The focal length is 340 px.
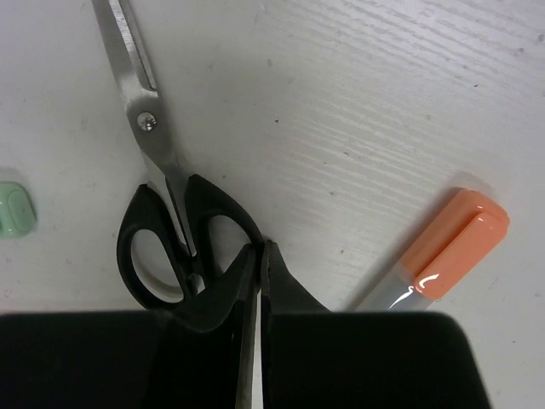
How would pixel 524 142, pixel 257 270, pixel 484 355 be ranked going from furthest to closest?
pixel 484 355 > pixel 524 142 > pixel 257 270

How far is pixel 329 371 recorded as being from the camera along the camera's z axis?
1.17 inches

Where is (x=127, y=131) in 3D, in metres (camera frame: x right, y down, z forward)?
(-0.057, -0.029, 0.131)

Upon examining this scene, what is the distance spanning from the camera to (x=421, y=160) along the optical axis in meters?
0.133

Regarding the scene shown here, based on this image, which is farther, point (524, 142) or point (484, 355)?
point (484, 355)

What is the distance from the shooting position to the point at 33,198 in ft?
0.468

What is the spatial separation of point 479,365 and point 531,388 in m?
0.036

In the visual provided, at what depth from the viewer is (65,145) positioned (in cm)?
13.4

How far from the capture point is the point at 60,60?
0.397ft

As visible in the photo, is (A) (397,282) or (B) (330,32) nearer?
(B) (330,32)

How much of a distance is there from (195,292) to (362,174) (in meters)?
0.091

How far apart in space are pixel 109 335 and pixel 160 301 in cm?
13.7

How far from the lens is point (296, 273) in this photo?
0.155 meters

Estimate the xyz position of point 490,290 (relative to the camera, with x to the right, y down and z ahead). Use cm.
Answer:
(10.2, 3.9, 15.7)

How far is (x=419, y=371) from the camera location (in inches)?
1.17

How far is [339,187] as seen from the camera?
0.138 meters

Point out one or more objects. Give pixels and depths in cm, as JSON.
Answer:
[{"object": "green cap", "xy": [13, 209], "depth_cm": 13.5}, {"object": "orange-ended marker", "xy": [451, 247], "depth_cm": 13.2}]

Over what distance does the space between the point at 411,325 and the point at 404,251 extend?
0.409 feet
